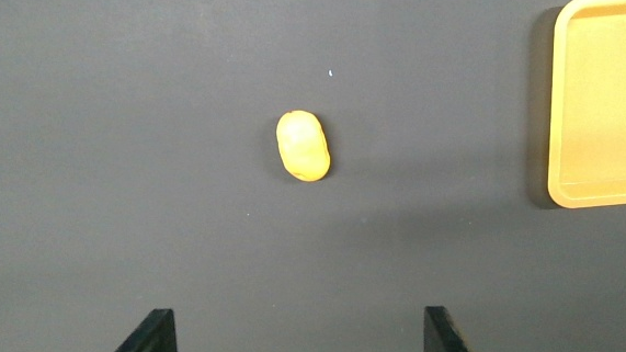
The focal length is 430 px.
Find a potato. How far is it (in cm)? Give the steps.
Pixel: (302, 147)
Endpoints: (294, 110), (312, 182)
Size in the image = sqrt((312 - 294)^2 + (182 - 110)^2) = 74 px
True size: about 9.2 cm
Depth = focal length * true size / size in the image = 430 * 9.2 / 74 = 53.5 cm
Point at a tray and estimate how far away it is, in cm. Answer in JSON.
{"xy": [615, 93], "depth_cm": 54.0}
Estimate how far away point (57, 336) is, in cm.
63.1
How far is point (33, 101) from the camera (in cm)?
54.5
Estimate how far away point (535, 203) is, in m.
0.583
